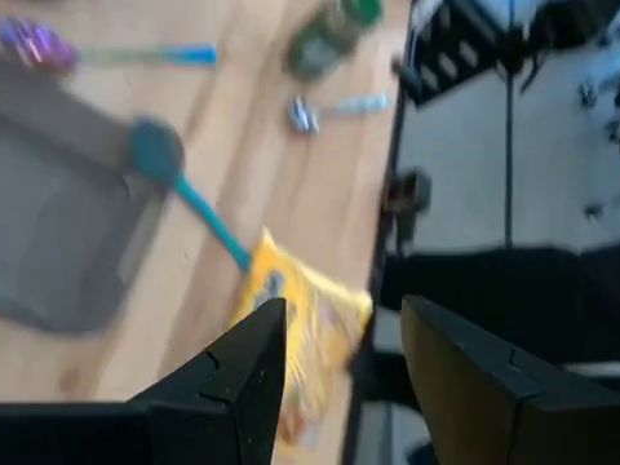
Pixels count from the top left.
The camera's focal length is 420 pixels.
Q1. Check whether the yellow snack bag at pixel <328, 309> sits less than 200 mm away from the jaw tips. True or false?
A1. False

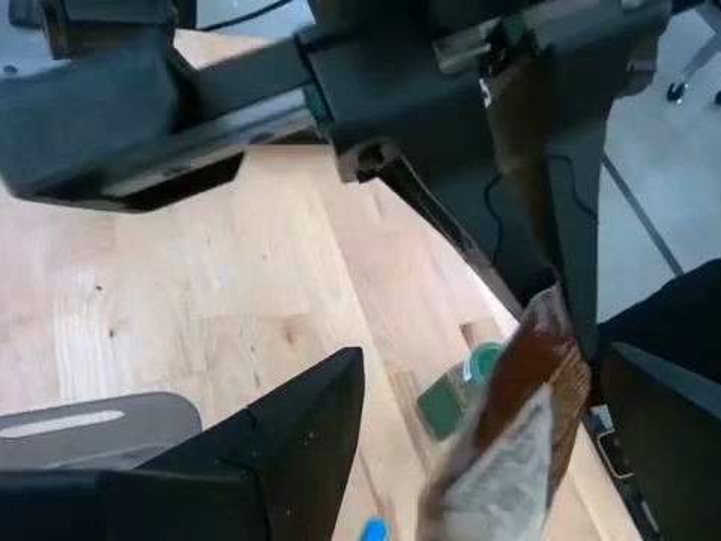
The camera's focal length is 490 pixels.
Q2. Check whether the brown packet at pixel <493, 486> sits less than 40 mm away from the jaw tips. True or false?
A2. True

